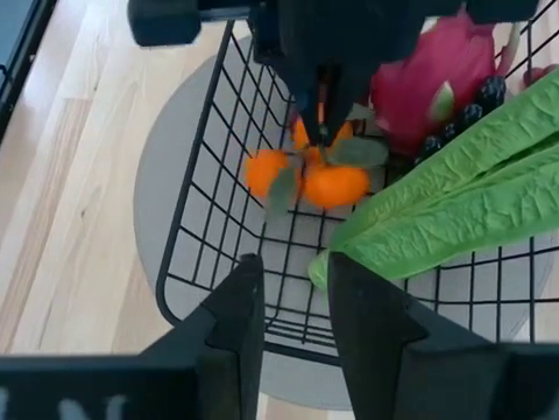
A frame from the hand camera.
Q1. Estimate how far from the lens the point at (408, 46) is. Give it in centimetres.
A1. 17.9 cm

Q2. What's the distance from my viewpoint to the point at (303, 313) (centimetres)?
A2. 31.3 cm

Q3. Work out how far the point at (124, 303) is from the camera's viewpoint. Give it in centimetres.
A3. 32.9 cm

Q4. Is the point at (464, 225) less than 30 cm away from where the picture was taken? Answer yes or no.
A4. Yes

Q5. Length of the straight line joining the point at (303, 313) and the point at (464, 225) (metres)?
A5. 0.152 m

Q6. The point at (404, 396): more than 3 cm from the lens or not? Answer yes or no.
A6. Yes

